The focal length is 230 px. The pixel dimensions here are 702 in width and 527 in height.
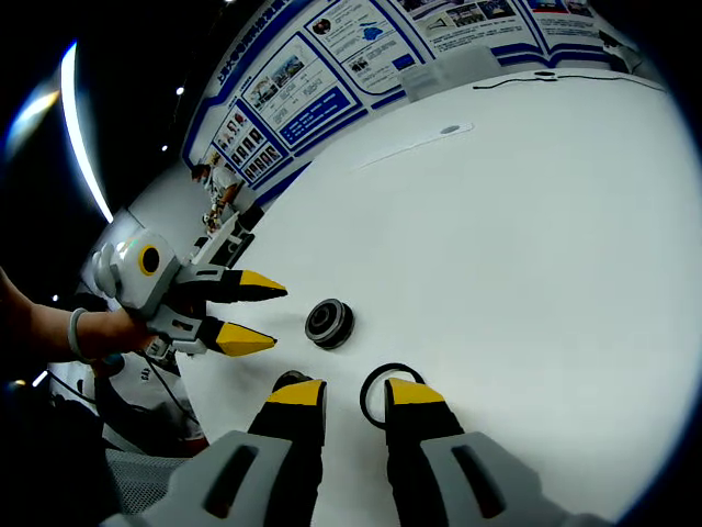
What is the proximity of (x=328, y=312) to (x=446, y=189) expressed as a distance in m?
0.19

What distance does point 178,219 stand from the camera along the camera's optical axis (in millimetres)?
3246

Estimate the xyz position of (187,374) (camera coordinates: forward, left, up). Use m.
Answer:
(0.350, 0.346, -0.212)

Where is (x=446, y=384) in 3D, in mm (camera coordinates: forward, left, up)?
(116, -53, -66)

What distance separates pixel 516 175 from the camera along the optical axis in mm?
185

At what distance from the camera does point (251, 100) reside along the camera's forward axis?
6.496 ft

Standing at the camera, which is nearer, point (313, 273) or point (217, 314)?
point (313, 273)

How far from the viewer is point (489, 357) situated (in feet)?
0.36

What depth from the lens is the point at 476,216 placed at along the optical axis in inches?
7.34

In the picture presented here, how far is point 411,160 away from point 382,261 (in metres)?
0.23

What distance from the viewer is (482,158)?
239 millimetres

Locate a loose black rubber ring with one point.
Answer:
(377, 388)

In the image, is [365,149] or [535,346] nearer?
[535,346]

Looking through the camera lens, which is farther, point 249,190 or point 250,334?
point 249,190

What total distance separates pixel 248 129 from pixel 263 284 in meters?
3.12

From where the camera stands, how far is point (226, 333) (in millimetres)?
162

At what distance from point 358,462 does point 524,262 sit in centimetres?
17.2

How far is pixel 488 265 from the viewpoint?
0.491ft
